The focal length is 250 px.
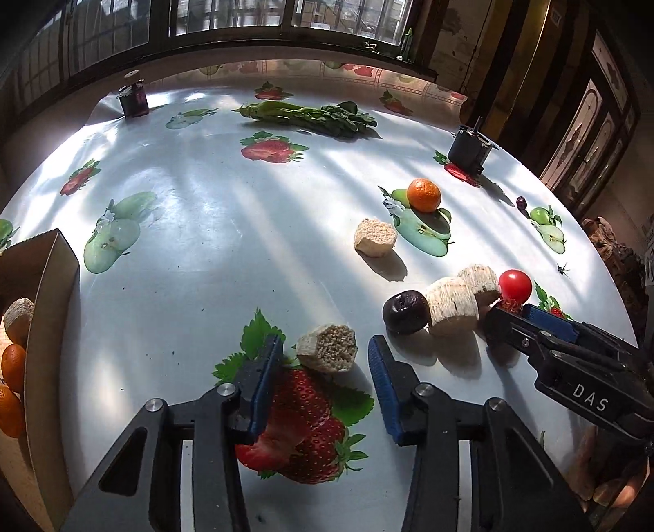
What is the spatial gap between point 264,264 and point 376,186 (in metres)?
0.140

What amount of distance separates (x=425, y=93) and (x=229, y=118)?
0.449 m

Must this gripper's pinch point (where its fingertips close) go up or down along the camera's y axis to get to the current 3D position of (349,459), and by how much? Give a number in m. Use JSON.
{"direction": "down", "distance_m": 0.054}

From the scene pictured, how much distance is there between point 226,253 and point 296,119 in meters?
0.239

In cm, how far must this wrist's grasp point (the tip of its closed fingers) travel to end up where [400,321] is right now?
4.2

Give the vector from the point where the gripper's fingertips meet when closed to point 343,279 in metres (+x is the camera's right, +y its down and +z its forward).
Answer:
(0.011, -0.032, 0.028)

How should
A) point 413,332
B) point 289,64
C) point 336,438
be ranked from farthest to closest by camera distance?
point 289,64 → point 413,332 → point 336,438

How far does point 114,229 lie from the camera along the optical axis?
0.492ft

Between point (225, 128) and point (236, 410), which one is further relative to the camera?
point (225, 128)

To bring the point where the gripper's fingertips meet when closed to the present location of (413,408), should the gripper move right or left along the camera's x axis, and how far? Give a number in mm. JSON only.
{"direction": "right", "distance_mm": 28}

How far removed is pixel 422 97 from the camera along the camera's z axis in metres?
0.451

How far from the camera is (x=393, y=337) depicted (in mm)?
140

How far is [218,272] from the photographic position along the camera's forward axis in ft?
0.478

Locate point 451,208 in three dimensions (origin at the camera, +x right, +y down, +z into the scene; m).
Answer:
(0.134, -0.072, 0.239)

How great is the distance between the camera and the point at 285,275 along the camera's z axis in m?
0.153

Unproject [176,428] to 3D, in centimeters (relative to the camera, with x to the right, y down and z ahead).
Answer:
(-5.1, 5.2, 6.3)

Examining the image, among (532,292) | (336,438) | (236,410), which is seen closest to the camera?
(236,410)

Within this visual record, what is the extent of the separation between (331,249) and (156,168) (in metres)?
0.207

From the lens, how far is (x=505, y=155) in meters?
0.369

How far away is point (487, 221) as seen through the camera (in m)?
0.242

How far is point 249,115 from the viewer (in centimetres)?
28.1

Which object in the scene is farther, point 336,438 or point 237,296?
point 237,296

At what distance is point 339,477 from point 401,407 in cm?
6.1

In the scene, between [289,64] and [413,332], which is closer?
[413,332]

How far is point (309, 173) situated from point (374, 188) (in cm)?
6.4

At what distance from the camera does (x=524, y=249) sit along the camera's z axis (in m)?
0.229

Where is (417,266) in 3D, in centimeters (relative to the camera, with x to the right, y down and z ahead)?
(6.7, -0.7, 17.7)
